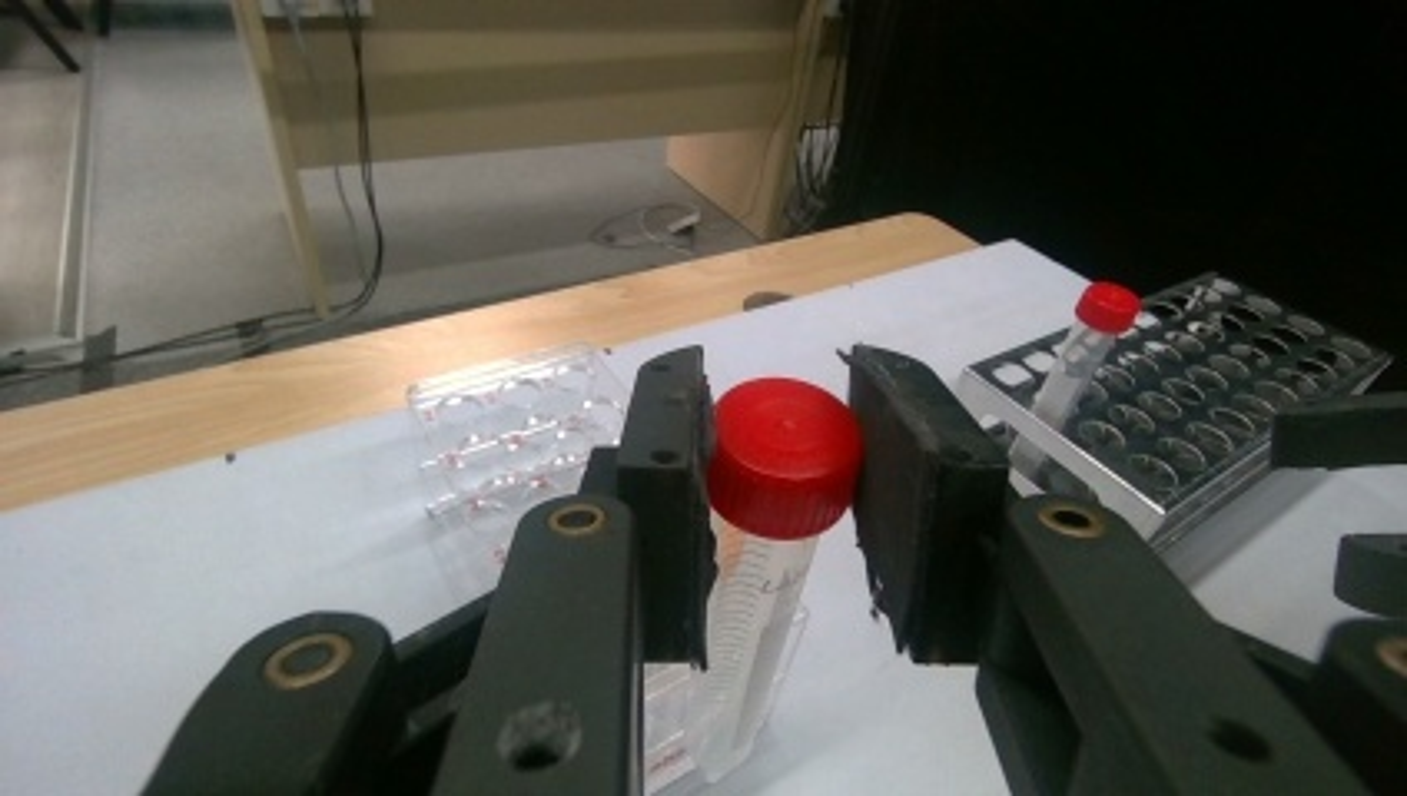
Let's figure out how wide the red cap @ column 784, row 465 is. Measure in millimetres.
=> About 19 mm
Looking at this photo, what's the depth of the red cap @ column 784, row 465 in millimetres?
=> About 94 mm
